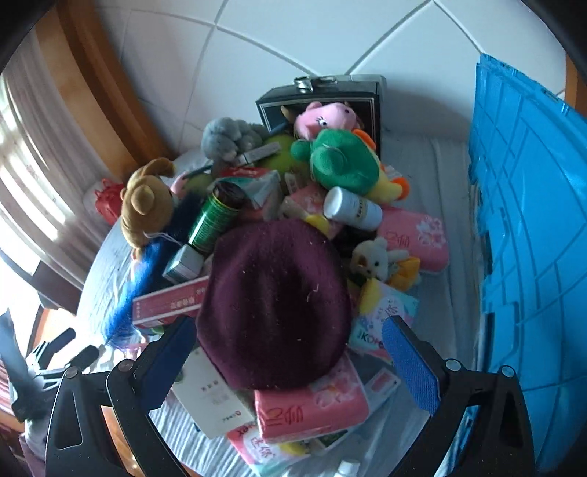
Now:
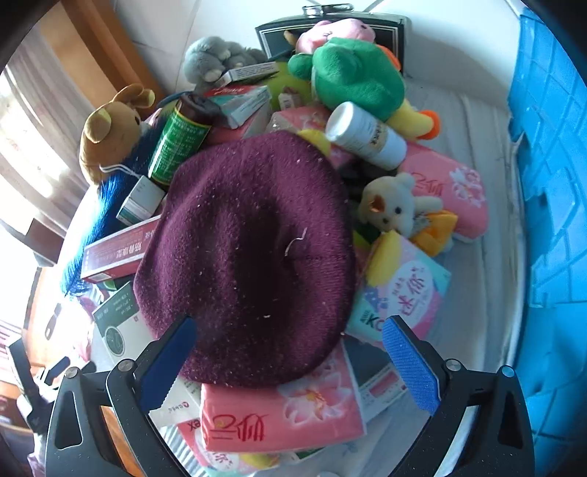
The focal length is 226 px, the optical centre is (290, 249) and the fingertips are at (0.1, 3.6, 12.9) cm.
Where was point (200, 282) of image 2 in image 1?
[252, 322]
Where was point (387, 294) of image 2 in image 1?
[373, 319]
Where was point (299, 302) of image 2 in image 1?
[319, 329]
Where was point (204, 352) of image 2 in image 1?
[259, 366]
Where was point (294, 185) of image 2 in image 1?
[308, 257]
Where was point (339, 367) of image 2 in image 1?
[346, 369]
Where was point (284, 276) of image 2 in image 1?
[308, 314]
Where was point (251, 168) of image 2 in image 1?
[279, 246]
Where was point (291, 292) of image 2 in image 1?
[313, 323]
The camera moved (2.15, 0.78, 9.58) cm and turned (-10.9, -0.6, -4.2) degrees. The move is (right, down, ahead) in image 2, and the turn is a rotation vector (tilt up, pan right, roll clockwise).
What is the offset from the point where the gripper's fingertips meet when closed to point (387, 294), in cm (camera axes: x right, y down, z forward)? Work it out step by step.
Match in image 1: (373, 319)
Lens distortion: small
With the camera's turn undone = (373, 319) rotated by (10.9, 0.6, 4.2) degrees = (369, 280)
Disparity in x = 369 - 387 = -18 px
Pixels from centre = 369 - 290 = 79 px
Depth = (focal length * move right - pixels from centre * move ahead) / disparity = (226 * 2.15 - 79 * 9.58) / (-18) = (485.9 - 756.82) / (-18) = -270.92 / (-18) = 15.1 cm
Right of the camera: about 7.1 cm
Down from the camera: about 3.3 cm
From the fingertips = (right, down, depth) - fingertips = (7.1, 3.3, 15.1) - (0.1, 3.6, 12.9) = (7.0, -0.3, 2.2) cm
If I closed now, would that point be between the fingertips? no
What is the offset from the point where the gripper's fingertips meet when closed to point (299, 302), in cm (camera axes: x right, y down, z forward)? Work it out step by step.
Match in image 1: (319, 329)
Lens distortion: too large to triangulate
Estimated depth: about 14.4 cm
Right of the camera = (x - centre x) * depth / focal length = (299 - 290) * 14.4 / 226 = 0.6 cm
Down from the camera = (y - centre y) * depth / focal length = (302 - 249) * 14.4 / 226 = 3.4 cm
From the fingertips = (right, down, depth) - fingertips = (0.6, 3.4, 14.4) - (0.1, 3.6, 12.9) = (0.5, -0.2, 1.5) cm
If I closed now, would that point be between the fingertips? maybe
